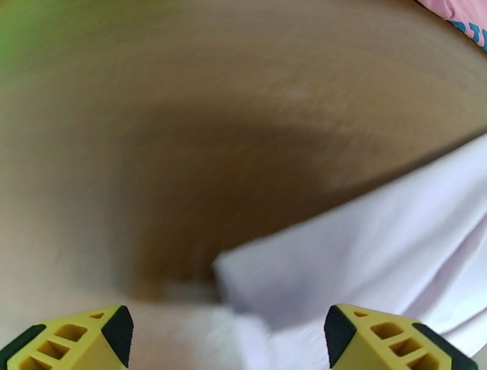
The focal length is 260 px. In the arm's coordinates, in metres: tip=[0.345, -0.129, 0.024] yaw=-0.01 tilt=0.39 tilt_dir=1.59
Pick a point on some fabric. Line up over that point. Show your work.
Fabric: pixel (403, 249)
Where the gripper would land: (238, 298)
Error right in the picture ≈ 0.083 m
Error up in the picture ≈ 0.018 m
Picture right, in the arm's axes = (cos(yaw), sin(yaw)) = (cos(-0.01), sin(-0.01)) = (1.000, -0.010)
Picture up, in the arm's axes = (-sin(yaw), cos(yaw)) = (0.010, 1.000)
Move = error right · picture right + error up · picture up = 0.083 · (1.000, -0.010) + 0.018 · (0.010, 1.000) = (0.083, 0.017) m
Target = tip + move = (0.345, -0.129) + (0.083, 0.017) = (0.428, -0.112) m
Distance to move = √(0.083² + 0.017²) = 0.085 m
Lined up before the move (within 0.02 m)? 0.085 ≥ 0.02, so no
